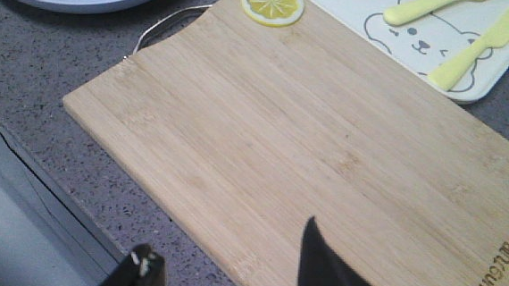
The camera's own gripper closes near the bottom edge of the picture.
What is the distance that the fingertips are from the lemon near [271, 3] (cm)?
34.0 centimeters.

